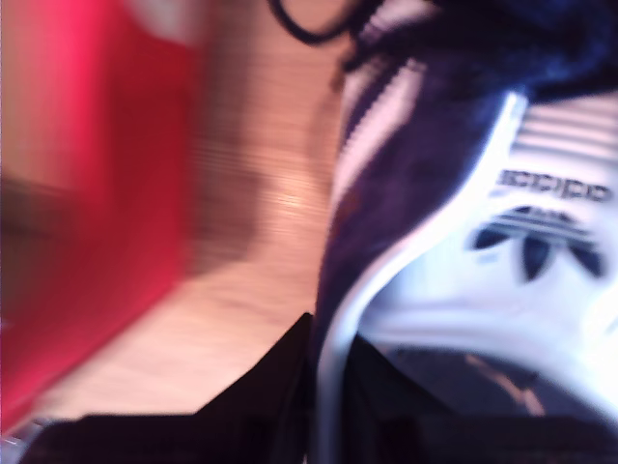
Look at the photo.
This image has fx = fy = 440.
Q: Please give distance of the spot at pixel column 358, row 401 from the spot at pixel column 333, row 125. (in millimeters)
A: 116mm
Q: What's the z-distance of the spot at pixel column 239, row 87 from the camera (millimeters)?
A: 180mm
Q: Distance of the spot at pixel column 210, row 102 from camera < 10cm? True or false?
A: False
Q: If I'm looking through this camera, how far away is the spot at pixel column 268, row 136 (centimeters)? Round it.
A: 18cm
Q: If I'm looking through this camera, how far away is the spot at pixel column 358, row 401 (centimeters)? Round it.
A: 9cm
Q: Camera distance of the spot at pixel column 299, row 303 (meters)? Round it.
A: 0.20m
